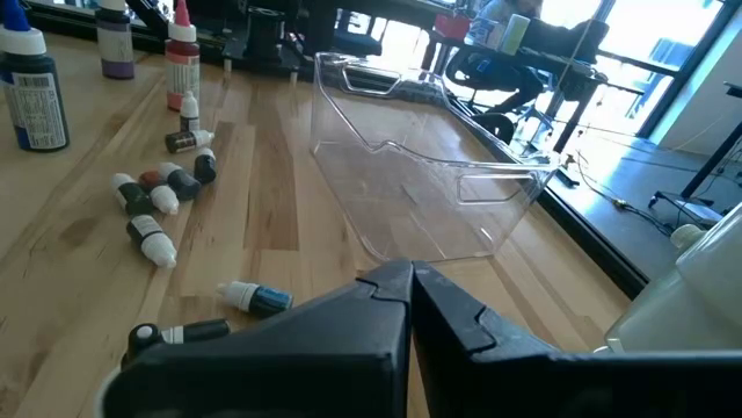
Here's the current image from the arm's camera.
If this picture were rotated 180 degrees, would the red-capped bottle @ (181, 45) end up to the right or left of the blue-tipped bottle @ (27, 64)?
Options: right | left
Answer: left
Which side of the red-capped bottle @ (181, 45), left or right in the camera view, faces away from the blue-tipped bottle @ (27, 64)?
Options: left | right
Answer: right
